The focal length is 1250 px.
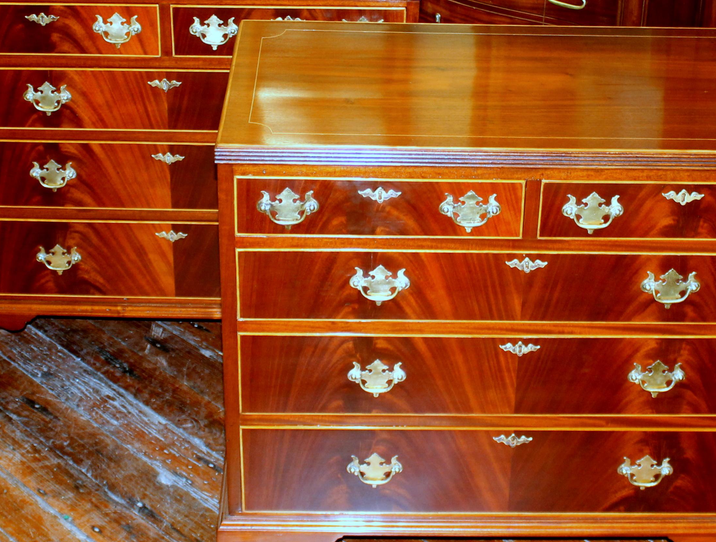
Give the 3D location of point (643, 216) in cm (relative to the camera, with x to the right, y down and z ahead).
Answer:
(51, -10, 222)

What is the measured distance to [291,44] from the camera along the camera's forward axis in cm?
253

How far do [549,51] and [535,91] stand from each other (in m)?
0.20

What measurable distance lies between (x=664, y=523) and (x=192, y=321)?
1.47 meters

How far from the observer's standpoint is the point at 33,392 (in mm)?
3184

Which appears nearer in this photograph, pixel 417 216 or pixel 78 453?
pixel 417 216

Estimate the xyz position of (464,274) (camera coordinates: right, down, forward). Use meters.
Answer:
(0.19, 0.01, 2.28)

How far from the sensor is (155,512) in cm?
283

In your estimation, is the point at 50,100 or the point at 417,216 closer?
the point at 417,216

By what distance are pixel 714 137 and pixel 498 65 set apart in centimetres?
47

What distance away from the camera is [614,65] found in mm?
2475

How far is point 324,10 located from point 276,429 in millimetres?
976

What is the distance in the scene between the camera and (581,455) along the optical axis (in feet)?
8.08

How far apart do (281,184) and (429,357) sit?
1.46 feet

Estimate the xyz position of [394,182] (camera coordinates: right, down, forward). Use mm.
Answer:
(63, -156, 2197)

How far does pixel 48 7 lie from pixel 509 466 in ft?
4.69

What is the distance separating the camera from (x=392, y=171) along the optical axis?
7.16 ft

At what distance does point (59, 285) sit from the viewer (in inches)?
122

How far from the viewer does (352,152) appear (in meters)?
2.16

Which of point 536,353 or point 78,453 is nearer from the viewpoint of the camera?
point 536,353

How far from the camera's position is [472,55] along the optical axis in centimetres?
250
